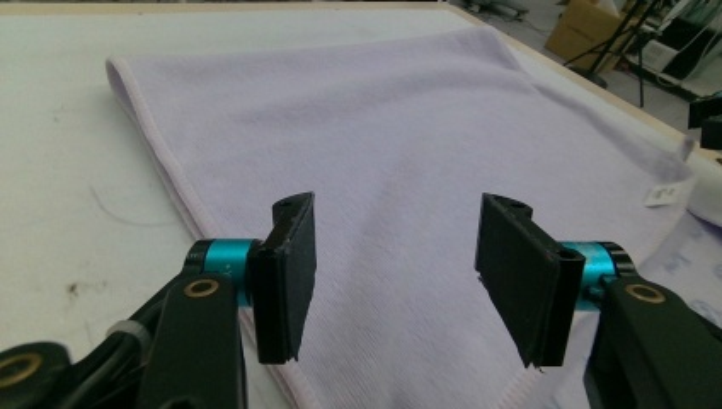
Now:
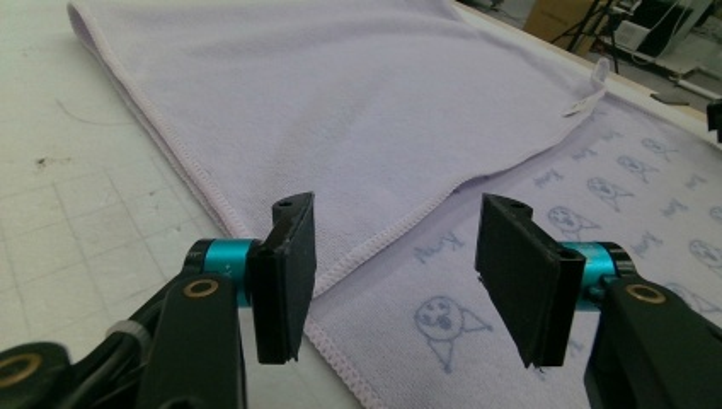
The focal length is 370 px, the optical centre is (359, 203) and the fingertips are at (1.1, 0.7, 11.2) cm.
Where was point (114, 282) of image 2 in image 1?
out of view
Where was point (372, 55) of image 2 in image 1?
[433, 119]
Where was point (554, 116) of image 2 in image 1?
[636, 207]
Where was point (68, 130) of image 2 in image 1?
[104, 235]
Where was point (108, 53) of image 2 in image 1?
[150, 127]
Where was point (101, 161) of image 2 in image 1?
[141, 285]
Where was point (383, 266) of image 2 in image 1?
out of view
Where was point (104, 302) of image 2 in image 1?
out of view
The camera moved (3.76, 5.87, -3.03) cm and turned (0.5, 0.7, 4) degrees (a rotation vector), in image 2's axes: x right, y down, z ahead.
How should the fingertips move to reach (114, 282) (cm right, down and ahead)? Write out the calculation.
In image 1: out of view, so can't triangulate
Estimated depth ~ 12.9 cm
Right of the camera = (x - centre x) * depth / focal length = (114 - 359) * 12.9 / 370 = -8.5 cm
Down from the camera = (y - centre y) * depth / focal length = (282 - 203) * 12.9 / 370 = 2.8 cm
From the fingertips = (right, down, depth) - fingertips = (-8.5, 2.8, 12.9) - (1.1, 0.7, 11.2) = (-9.6, 2.1, 1.7) cm
Is that point where the fingertips would close? no
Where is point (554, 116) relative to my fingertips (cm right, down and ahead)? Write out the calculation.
In image 1: (636, 207)
Lens distortion: small
Corrected for the turn = (636, 207) rotated by (-0.5, -0.7, -4) degrees = (629, 191)
Disparity in x = 629 - 554 = 75 px
Pixels from centre = 629 - 359 = 270 px
Depth = (focal length * move right - pixels from centre * move ahead) / disparity = (370 * 3.76 - 270 * (-3.03)) / 75 = (1391.2 - (-818.1)) / 75 = 2209.3 / 75 = 29.5 cm
Right of the camera = (x - centre x) * depth / focal length = (554 - 359) * 29.5 / 370 = 15.5 cm
Down from the camera = (y - centre y) * depth / focal length = (116 - 203) * 29.5 / 370 = -6.9 cm
From the fingertips = (right, down, depth) - fingertips = (15.5, -6.9, 29.5) - (1.1, 0.7, 11.2) = (14.4, -7.6, 18.3) cm
Is that point where the fingertips would close? no
